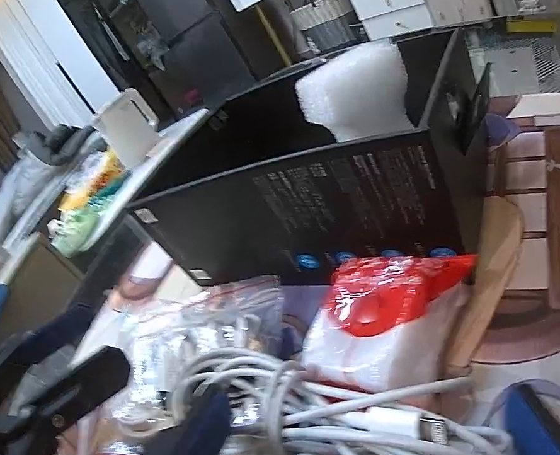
In this image, the depth of the spot at pixel (232, 80) is roughly 237.2 centimeters.
Given the spot at pixel (301, 155) and the spot at pixel (173, 292), the farther one from the lens is the spot at pixel (173, 292).
The additional distance from the camera to the spot at pixel (403, 319), beyond the spot at pixel (370, 435), is 2.9 centimeters.
Relative to the camera, the spot at pixel (523, 175) sits at a depth of 17.4 centimeters.
